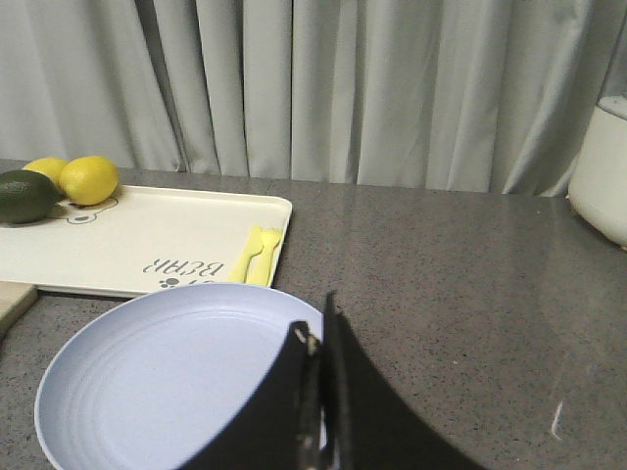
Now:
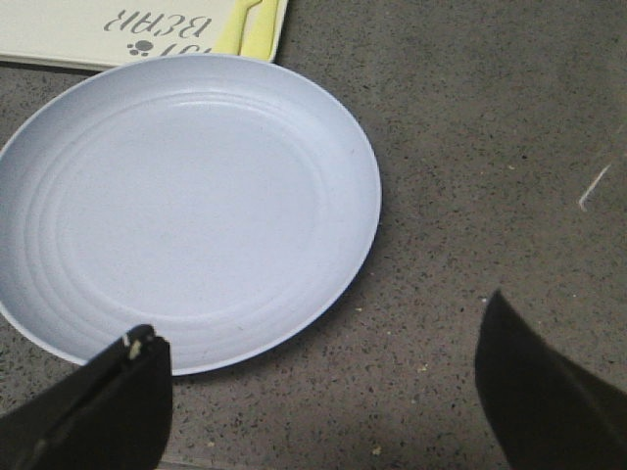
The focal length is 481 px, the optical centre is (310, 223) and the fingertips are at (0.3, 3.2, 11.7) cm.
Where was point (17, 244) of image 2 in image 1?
[61, 421]
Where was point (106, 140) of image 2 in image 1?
[137, 345]
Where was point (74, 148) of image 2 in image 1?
[113, 350]
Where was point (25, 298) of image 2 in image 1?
[66, 457]
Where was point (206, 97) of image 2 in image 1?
[217, 313]
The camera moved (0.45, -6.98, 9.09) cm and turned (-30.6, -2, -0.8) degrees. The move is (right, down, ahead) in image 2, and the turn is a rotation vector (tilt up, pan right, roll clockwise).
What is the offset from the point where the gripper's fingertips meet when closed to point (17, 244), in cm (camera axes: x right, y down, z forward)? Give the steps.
Same point in image 1: (61, 421)
Lens distortion: small
Without the rotation = (61, 421) rotated by (30.6, 2, 0.8) degrees = (96, 149)
Parallax in y = 149 - 244 = -95 px
Pixels from centre = 149 - 223 = -74 px
Depth = (focal length * move down - pixels from centre * move ahead) / parallax = (481 * (-6.98) - (-74) * 9.09) / (-95) = (-3357.38 - (-672.66)) / (-95) = -2684.72 / (-95) = 28.3 cm
Right of the camera ≈ -17.0 cm
Down from the camera ≈ 1.2 cm
From the fingertips = (right, down, depth) - fingertips = (-17.0, 1.2, 28.3) - (0.3, 3.2, 11.7) = (-17.3, -2.0, 16.6) cm
Between the fingers? no
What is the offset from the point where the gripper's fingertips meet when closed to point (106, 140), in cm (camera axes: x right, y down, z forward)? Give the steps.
Same point in image 1: (137, 345)
Lens distortion: small
Without the rotation = (137, 345) rotated by (30.6, 2, 0.8) degrees = (154, 79)
Parallax in y = 79 - 140 = -61 px
Pixels from centre = 79 - 223 = -144 px
Depth = (focal length * move down - pixels from centre * move ahead) / parallax = (481 * (-6.98) - (-144) * 9.09) / (-61) = (-3357.38 - (-1308.96)) / (-61) = -2048.42 / (-61) = 33.6 cm
Right of the camera ≈ -14.1 cm
Down from the camera ≈ -5.8 cm
From the fingertips = (right, down, depth) - fingertips = (-14.1, -5.8, 33.6) - (0.3, 3.2, 11.7) = (-14.4, -9.0, 21.9) cm
Between the fingers? no
